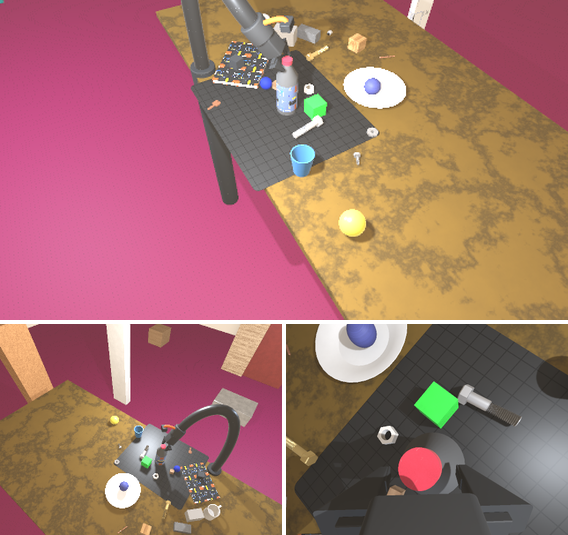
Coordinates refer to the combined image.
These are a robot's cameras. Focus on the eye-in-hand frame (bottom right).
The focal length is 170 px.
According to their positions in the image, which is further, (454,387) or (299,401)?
(299,401)

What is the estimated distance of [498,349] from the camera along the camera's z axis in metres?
0.317

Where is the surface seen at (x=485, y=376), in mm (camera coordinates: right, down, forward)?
(108, -97, 314)

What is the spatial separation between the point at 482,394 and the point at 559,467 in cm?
17.0

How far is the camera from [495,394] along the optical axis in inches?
12.04

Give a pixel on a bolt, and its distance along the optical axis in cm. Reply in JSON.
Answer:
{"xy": [487, 405], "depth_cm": 28.1}

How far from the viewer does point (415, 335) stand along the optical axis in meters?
0.355

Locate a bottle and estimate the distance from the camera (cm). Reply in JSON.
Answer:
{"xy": [427, 465], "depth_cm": 11.6}

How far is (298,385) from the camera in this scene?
395 millimetres

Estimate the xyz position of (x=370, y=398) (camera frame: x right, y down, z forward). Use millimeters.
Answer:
(-118, -66, 353)

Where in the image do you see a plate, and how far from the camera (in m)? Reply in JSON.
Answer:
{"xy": [354, 358], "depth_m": 0.370}

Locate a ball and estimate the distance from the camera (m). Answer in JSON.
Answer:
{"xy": [361, 331], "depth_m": 0.317}

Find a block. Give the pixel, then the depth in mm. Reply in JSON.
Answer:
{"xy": [437, 404], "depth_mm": 271}

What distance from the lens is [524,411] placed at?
293 mm

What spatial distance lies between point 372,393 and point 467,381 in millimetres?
195

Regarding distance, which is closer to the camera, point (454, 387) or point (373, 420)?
point (454, 387)

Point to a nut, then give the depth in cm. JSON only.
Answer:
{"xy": [384, 432], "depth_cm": 32.7}

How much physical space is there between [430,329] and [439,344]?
0.041m

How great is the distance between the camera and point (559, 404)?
28.4 centimetres

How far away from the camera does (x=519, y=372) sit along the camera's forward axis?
0.996 ft

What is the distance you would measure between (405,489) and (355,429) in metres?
0.160

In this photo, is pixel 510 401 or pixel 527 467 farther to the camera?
pixel 510 401

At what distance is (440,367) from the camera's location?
333mm
